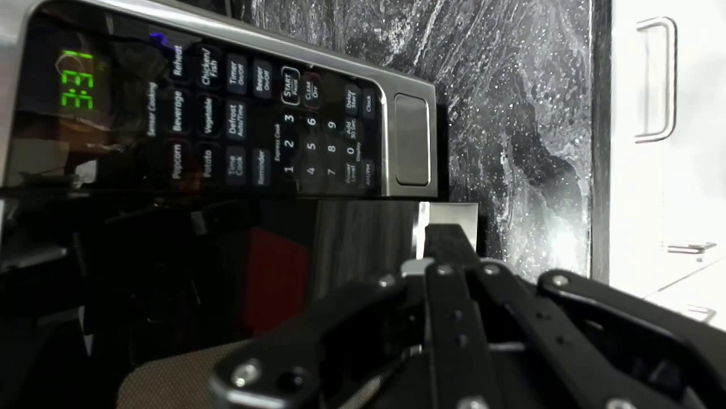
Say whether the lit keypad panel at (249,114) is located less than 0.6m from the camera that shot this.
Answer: Yes.
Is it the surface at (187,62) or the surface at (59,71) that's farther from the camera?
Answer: The surface at (187,62).
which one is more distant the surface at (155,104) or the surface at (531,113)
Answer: The surface at (531,113).
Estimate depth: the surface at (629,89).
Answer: Around 0.366m.
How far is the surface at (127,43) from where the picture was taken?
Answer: Around 0.197m.
